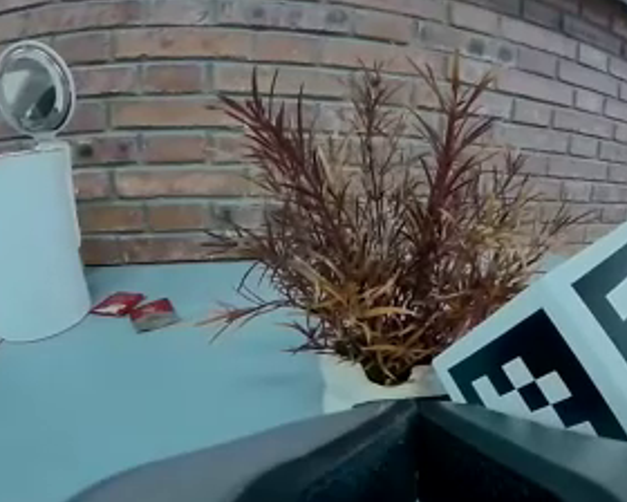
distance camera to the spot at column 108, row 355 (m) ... 0.361
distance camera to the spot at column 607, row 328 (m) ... 0.066
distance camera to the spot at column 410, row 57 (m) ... 0.547
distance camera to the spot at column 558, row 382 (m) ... 0.075
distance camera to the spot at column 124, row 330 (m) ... 0.411
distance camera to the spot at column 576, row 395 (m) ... 0.070
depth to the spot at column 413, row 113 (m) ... 0.578
